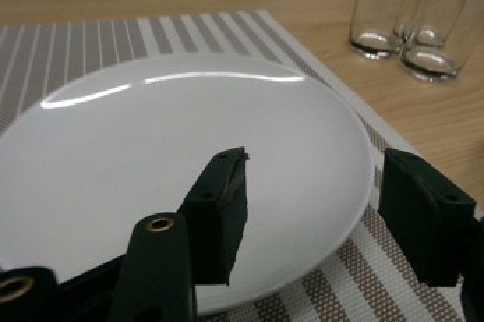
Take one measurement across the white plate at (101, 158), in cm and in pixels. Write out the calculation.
Physical size ≈ 18.9 cm
Edges: (2, 135), (360, 216)
Size in pixels = √((360 − 2)² + (216 − 135)²) = 367 px
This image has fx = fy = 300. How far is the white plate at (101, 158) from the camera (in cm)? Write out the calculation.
Distance from the camera = focal length × physical size / size in pixels = 300 × 18.9 / 367 = 15.4 cm
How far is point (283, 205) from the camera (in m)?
0.16
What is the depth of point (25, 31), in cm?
28.6
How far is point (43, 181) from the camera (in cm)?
15.2
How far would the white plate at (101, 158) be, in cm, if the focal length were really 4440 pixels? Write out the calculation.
Distance from the camera = focal length × physical size / size in pixels = 4440 × 18.9 / 367 = 228.7 cm
